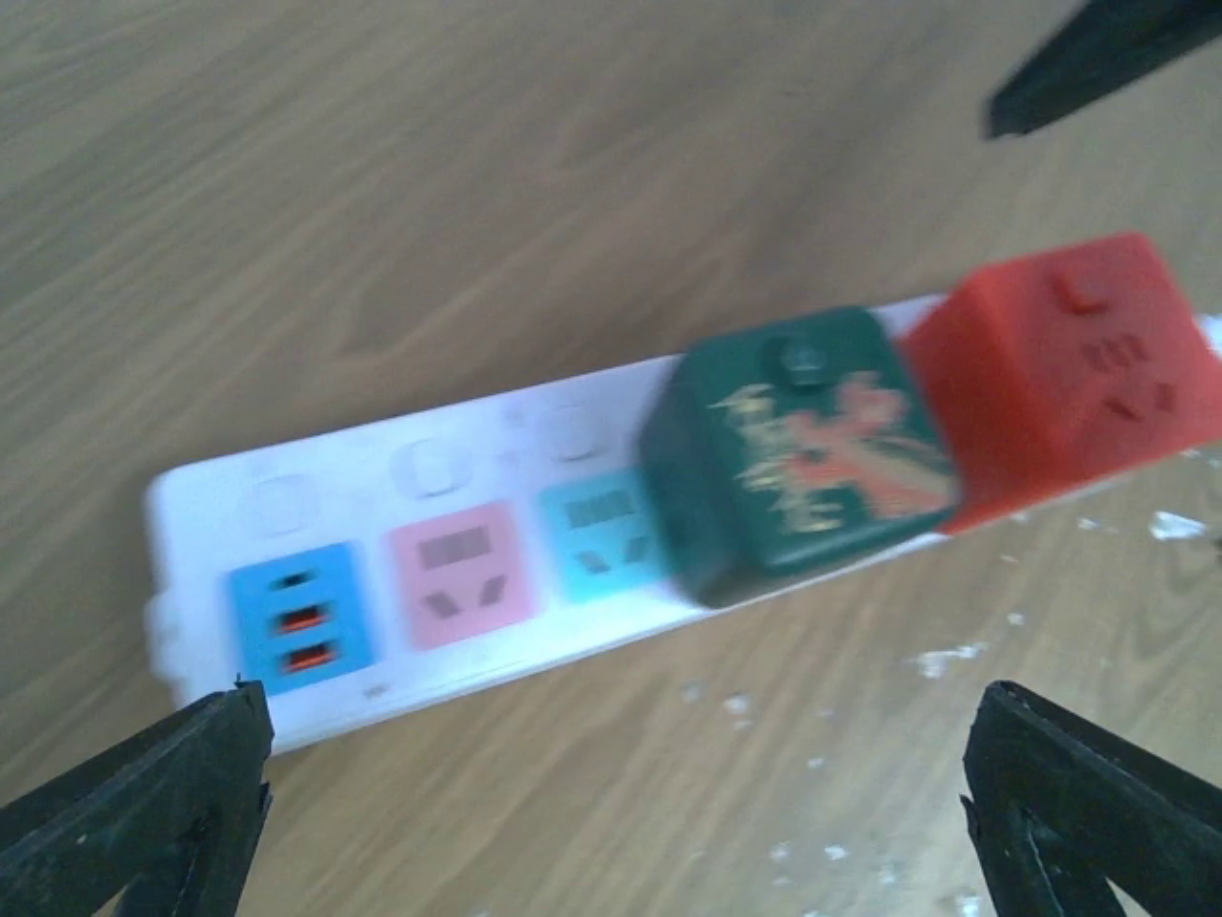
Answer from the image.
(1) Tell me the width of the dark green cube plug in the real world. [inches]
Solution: 2.9in.
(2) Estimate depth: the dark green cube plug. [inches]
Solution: 6.4in.
